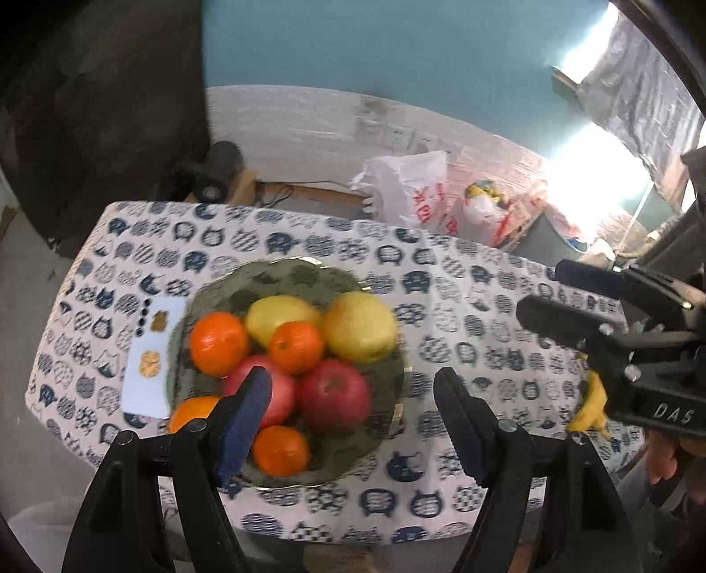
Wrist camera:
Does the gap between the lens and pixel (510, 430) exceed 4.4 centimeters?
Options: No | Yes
Yes
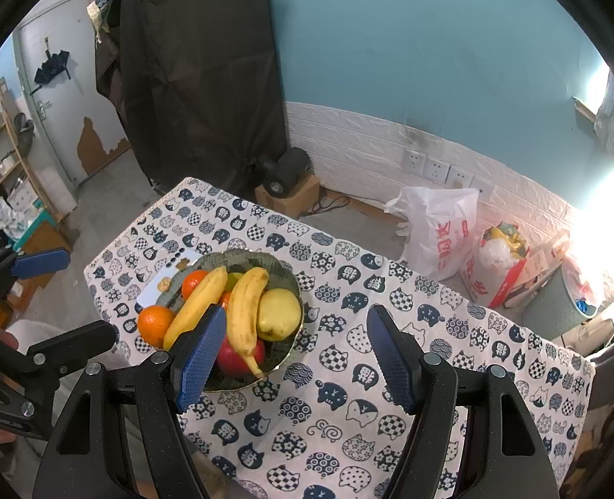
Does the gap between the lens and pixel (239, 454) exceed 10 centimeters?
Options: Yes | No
Yes
